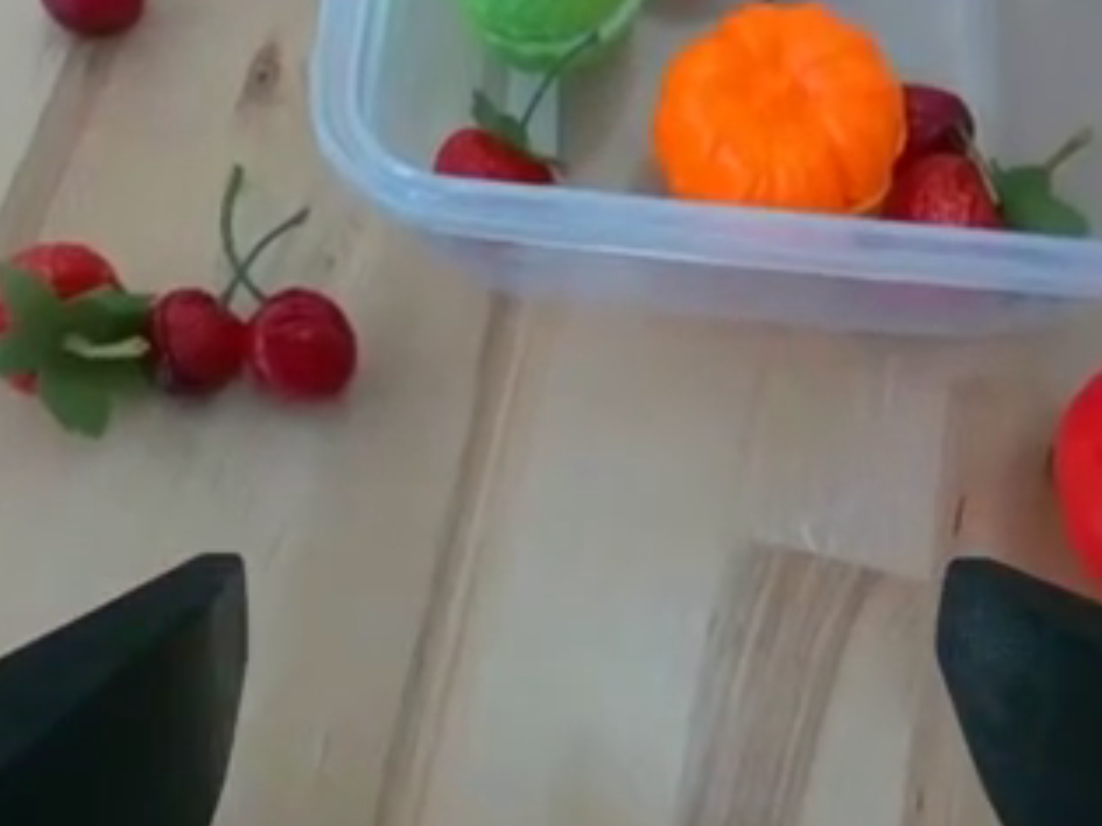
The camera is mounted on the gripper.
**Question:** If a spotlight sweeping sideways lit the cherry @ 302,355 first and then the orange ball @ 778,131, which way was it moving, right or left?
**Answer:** right

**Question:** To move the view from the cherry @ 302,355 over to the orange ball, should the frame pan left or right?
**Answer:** right

